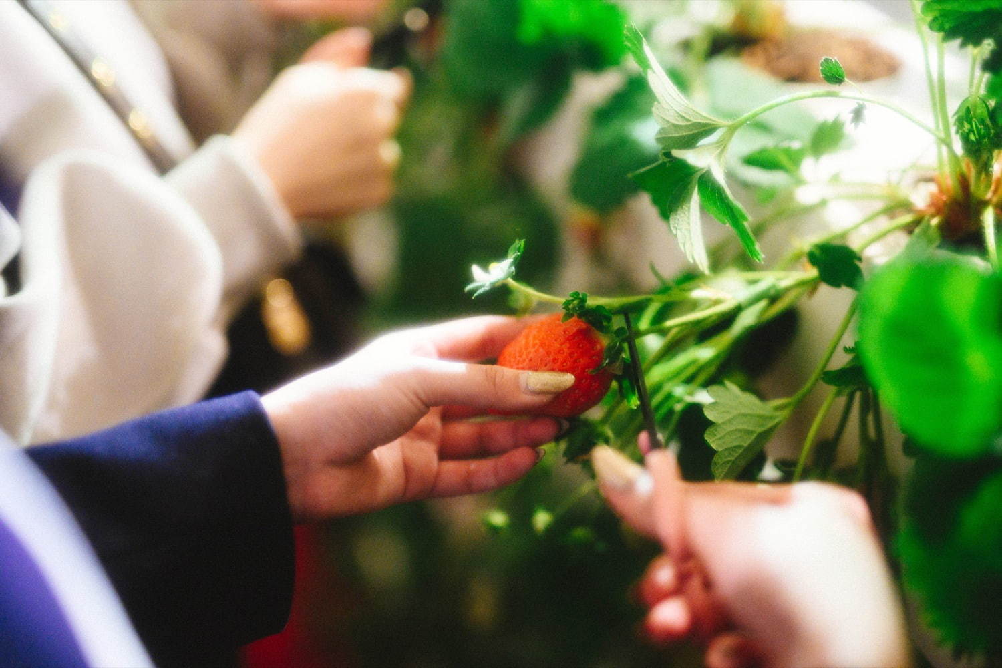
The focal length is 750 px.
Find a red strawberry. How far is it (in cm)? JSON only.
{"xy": [562, 357], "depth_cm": 28.7}
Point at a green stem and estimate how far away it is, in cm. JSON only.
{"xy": [831, 94], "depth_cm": 25.3}
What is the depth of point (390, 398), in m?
0.314
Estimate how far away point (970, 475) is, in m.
0.196
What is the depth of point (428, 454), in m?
0.381
